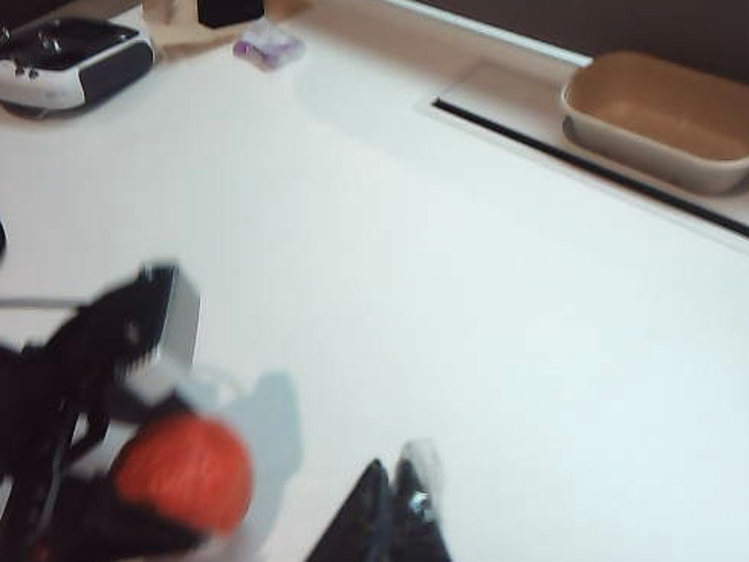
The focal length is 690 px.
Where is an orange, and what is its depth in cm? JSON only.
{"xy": [185, 465], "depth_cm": 36.0}
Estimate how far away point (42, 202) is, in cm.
68.1
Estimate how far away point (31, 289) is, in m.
0.59
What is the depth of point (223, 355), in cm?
51.9
